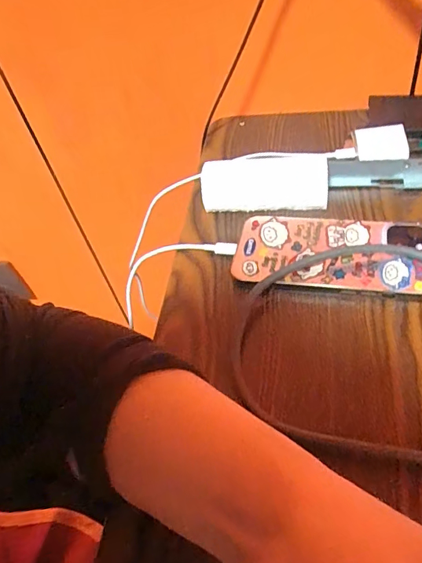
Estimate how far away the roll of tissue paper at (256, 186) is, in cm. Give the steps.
Opposite edges: (200, 184), (328, 182)
Real size ~ 10.9 cm
Apparent size = sqrt((328 - 200)**2 + (184 - 182)**2) = 128 px
Focal length ~ 440 px
Distance from the camera = focal length * real size / apparent size = 440 * 10.9 / 128 = 37.5 cm
